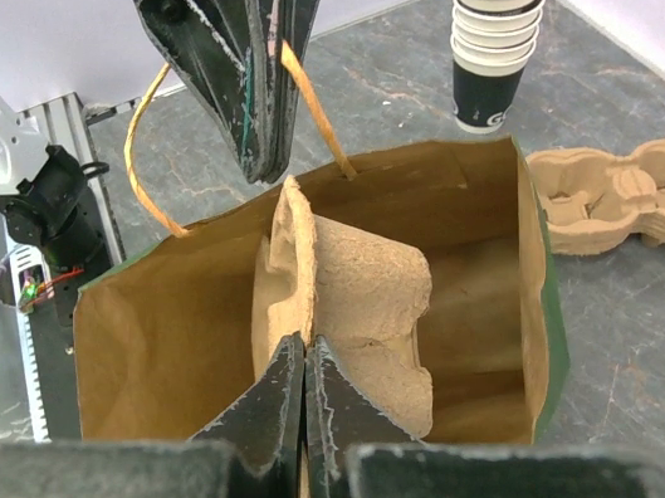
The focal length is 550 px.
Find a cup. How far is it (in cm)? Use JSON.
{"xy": [493, 22], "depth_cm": 53.6}
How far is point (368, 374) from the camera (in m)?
0.169
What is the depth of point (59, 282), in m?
0.615
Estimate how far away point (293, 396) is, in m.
0.098
